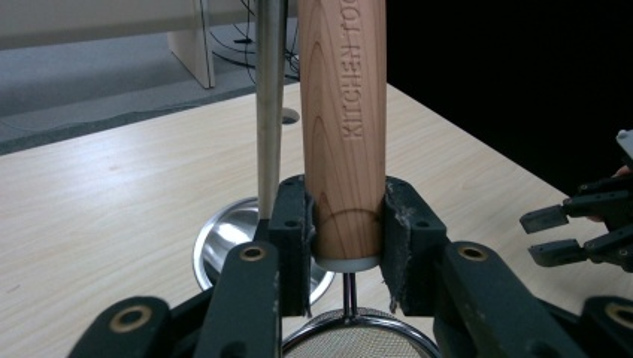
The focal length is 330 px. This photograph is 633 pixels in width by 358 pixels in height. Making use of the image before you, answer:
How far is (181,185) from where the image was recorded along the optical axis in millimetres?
390

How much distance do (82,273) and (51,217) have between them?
86mm

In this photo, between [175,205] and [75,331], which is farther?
[175,205]

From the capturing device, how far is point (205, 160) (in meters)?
0.428

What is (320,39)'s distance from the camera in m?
0.087

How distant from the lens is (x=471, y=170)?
0.498m

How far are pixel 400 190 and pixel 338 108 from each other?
0.034 meters

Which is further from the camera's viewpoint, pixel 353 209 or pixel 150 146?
pixel 150 146

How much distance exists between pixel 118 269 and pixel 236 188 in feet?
0.491

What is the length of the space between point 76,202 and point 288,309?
371 mm

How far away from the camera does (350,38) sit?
0.283 feet

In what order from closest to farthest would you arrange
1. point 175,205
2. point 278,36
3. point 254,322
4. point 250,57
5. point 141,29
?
1. point 254,322
2. point 278,36
3. point 175,205
4. point 141,29
5. point 250,57

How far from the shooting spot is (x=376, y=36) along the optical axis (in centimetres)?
8.9

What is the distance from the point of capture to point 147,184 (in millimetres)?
384

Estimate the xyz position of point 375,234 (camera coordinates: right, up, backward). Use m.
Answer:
(0.017, -0.016, -0.095)

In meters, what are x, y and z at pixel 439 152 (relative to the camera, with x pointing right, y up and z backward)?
(0.198, 0.043, -0.521)

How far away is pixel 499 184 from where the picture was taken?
484 millimetres
